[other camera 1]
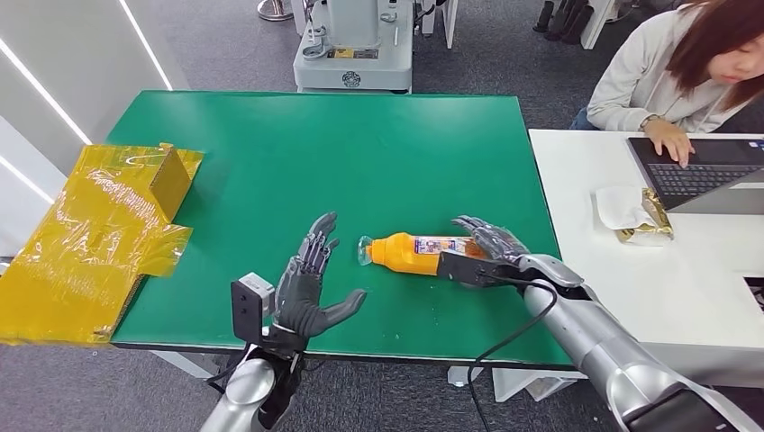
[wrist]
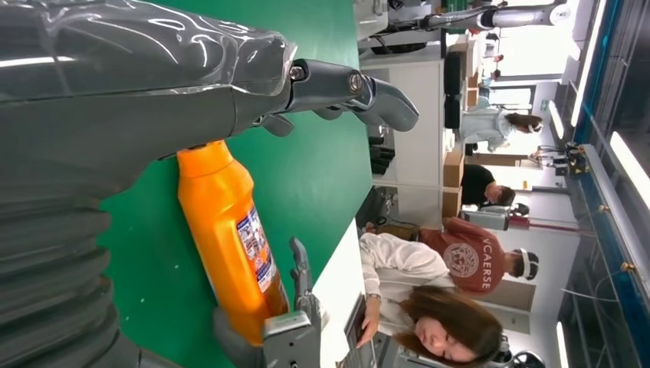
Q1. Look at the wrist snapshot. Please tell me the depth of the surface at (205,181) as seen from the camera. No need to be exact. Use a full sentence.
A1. The distance between the lens and the surface at (205,181) is 33 centimetres.

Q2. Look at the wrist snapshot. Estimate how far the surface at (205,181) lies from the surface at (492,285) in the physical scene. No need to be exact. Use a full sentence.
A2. The actual distance between the surface at (492,285) and the surface at (205,181) is close to 220 centimetres.

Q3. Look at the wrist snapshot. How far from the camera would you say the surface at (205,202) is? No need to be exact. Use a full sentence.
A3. From where the picture was taken, the surface at (205,202) is about 33 centimetres away.

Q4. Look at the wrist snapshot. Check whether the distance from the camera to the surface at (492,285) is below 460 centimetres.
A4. yes

